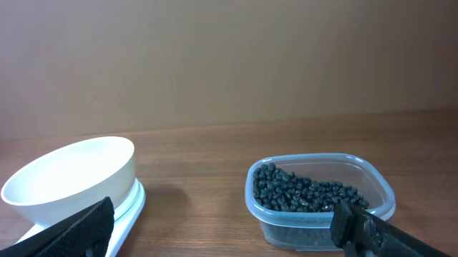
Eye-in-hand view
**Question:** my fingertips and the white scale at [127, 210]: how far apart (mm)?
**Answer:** 300 millimetres

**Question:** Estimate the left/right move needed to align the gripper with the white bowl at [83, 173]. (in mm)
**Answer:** Left: 251 millimetres

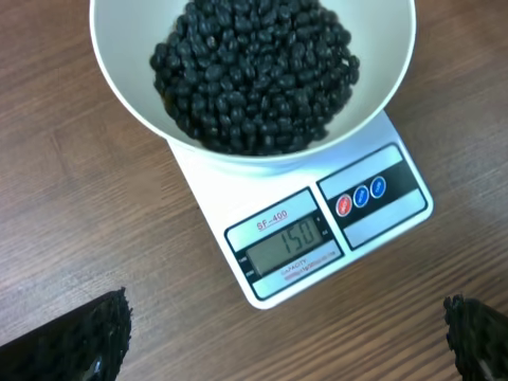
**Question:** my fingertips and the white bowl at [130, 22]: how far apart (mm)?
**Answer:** 196 millimetres

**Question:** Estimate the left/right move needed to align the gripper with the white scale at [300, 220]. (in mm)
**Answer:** Right: 2 millimetres

